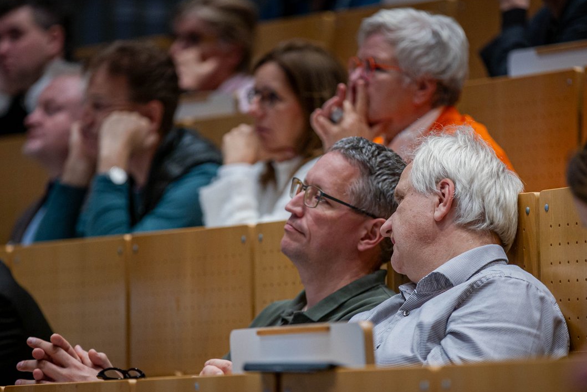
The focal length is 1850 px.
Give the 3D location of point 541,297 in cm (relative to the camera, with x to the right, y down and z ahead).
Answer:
(49, 20, 366)

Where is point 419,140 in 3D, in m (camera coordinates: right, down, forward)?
(0.31, -0.14, 4.58)

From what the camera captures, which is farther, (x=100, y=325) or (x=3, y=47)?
(x=3, y=47)

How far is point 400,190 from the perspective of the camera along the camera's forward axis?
4.23 metres

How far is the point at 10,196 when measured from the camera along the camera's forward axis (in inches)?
353

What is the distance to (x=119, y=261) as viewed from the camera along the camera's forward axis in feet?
19.3

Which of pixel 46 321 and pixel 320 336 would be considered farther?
pixel 46 321

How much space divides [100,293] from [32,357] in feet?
2.72

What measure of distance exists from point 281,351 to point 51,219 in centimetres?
385

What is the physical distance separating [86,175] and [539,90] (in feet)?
7.48

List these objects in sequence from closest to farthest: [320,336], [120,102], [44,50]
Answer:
[320,336], [120,102], [44,50]

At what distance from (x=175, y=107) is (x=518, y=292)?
358 cm

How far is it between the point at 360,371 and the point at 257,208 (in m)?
3.08

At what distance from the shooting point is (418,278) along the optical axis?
13.4 ft

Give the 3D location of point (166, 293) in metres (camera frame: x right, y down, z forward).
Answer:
(-0.39, 0.30, 5.66)

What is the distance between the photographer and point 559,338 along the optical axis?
12.3 feet

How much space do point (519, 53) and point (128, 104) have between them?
169cm

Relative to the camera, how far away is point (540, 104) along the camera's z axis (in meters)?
5.51

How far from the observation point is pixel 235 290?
539cm

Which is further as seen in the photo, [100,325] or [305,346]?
[100,325]

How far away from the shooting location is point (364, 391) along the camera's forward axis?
9.97ft

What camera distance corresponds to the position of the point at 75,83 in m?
7.86

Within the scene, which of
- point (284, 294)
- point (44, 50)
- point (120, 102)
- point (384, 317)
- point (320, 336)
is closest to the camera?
point (320, 336)
